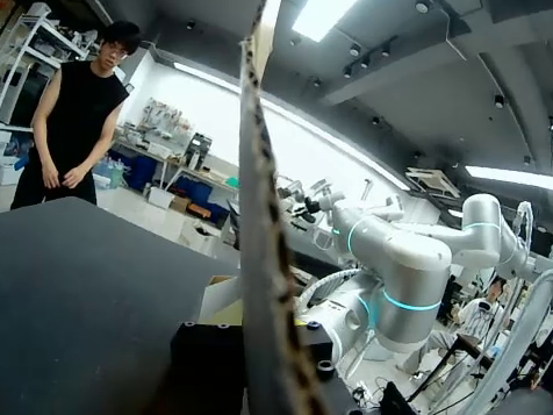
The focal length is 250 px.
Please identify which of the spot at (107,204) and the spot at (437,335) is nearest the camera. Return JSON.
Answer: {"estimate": "spot at (437,335)"}
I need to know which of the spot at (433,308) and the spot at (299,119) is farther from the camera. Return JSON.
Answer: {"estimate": "spot at (299,119)"}
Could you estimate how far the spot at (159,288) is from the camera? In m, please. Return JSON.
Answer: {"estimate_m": 0.41}
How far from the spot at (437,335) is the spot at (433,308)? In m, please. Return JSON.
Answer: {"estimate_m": 2.38}
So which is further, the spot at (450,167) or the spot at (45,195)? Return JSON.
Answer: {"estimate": "spot at (450,167)"}
